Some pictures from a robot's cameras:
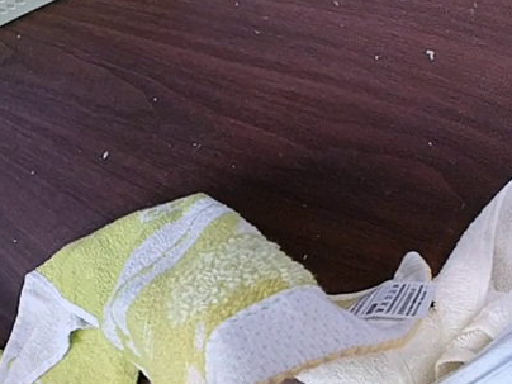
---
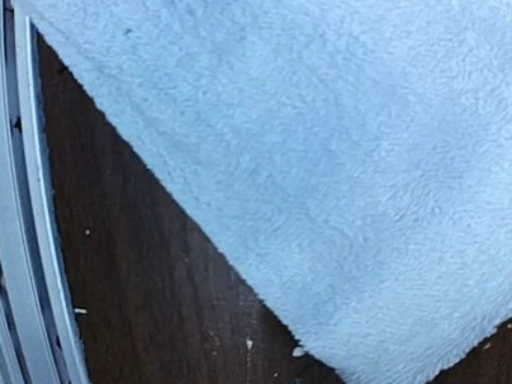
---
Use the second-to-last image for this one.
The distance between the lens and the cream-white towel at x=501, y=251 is 17 centimeters.
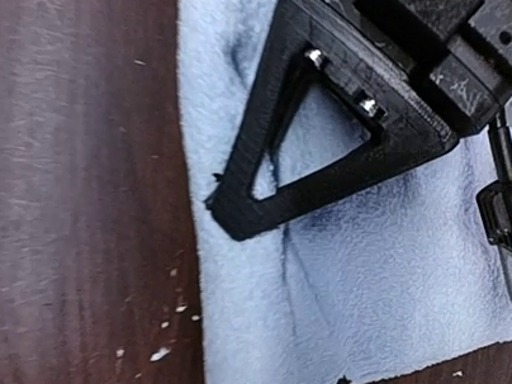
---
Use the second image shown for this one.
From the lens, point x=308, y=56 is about 9 centimeters away.
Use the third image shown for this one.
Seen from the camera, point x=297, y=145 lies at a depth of 16 centimeters.
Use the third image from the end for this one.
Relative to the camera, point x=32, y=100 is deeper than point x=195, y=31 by 5 centimeters.
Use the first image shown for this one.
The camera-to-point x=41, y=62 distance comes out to 34 centimeters.
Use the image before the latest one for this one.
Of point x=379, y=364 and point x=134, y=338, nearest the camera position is point x=379, y=364.
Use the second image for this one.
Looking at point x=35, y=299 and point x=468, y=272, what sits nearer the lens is point x=468, y=272.
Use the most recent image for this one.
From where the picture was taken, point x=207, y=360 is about 15 centimeters away.
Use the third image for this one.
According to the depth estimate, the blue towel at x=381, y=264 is 18 centimeters from the camera.
